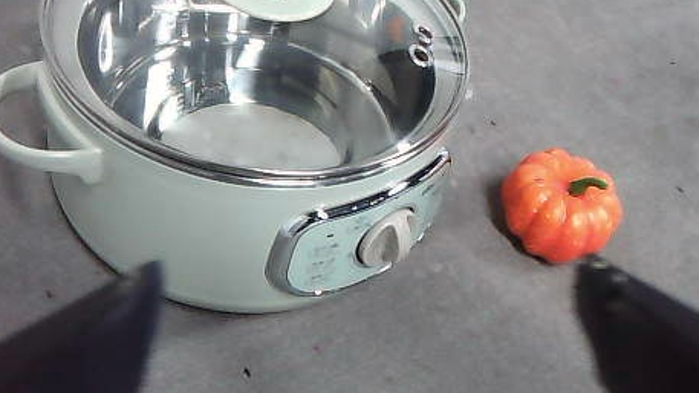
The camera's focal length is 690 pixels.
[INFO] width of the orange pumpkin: 8 cm.
